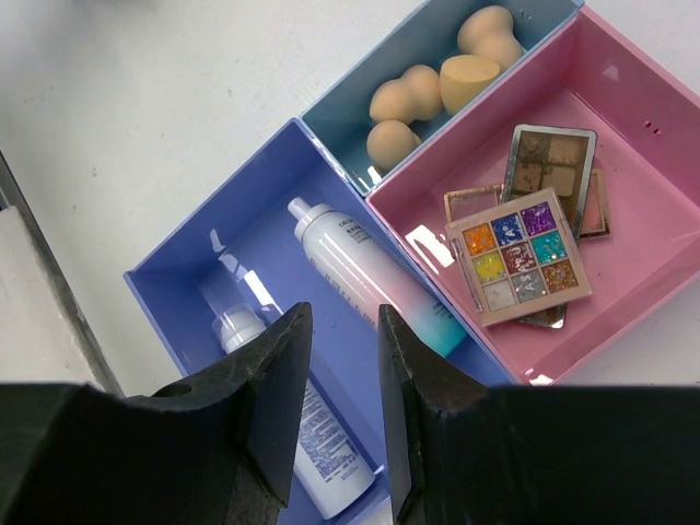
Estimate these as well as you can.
Query: Is it a move to the right to line the TCP up with the multicolour palette at (516, 251)?
(A) Yes
(B) No
Result: A
Query: What is the Euclidean distance from the gripper fingertips to the gradient bottle at (341, 251)?
(A) 6 in
(B) 3 in
Result: A
Query: How much does the wrist need to advance for the fingertips to be even with the multicolour palette at (516, 251)?
(A) 2 in
(B) 4 in
Result: B
